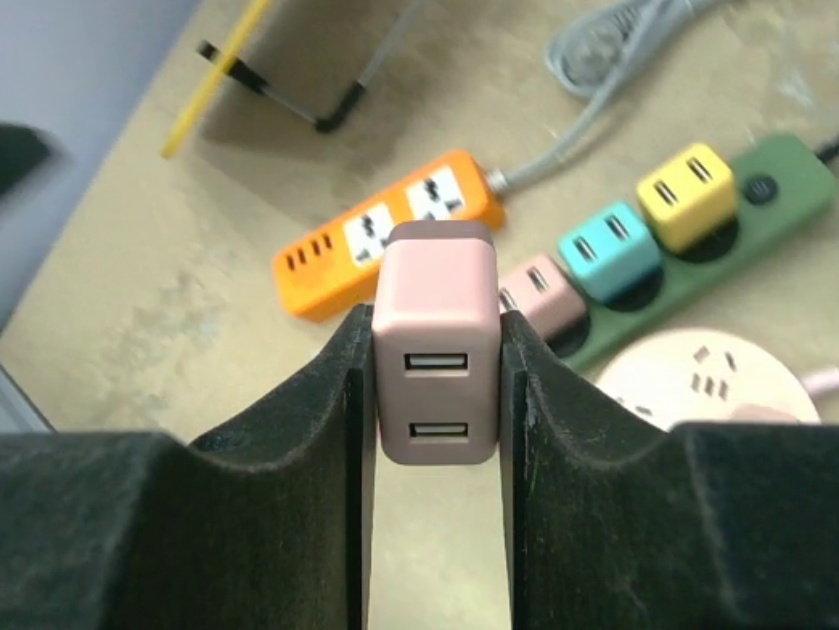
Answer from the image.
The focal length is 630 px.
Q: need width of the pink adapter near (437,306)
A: 1.0 inches
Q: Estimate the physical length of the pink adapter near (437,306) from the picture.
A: 2.2 inches
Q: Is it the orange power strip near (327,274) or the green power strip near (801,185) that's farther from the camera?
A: the orange power strip
